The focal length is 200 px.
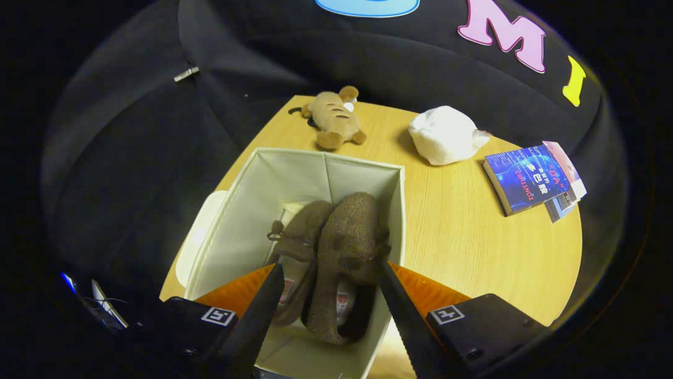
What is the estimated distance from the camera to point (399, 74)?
1.634 ft

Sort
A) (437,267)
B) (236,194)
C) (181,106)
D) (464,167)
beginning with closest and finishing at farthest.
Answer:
(236,194) → (437,267) → (464,167) → (181,106)

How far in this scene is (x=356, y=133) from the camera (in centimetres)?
45.0

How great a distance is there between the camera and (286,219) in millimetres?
321

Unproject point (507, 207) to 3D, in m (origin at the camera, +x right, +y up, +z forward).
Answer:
(0.382, -0.045, 0.328)

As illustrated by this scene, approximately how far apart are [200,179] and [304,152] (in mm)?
701

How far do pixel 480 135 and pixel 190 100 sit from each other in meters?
0.93

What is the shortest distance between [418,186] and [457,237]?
0.477 ft

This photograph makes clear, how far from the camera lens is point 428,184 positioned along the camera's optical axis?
0.40 m

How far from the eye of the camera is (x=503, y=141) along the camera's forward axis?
49.0cm

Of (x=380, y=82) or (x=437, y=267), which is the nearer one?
(x=437, y=267)

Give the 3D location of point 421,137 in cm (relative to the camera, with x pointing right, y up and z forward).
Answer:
(17.3, 12.1, 37.4)

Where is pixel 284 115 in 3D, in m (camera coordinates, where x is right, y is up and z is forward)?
(-0.157, 0.254, 0.558)

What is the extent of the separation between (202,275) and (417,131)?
448 mm

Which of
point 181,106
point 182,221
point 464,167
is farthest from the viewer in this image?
point 182,221

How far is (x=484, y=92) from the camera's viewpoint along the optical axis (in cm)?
43.5

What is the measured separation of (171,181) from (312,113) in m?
0.60

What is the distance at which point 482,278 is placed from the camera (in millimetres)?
272

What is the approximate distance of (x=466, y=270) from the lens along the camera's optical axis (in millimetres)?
287

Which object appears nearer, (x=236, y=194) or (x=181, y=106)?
(x=236, y=194)

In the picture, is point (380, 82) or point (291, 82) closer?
point (380, 82)

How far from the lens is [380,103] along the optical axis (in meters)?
0.62

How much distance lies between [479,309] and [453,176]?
41.7 centimetres
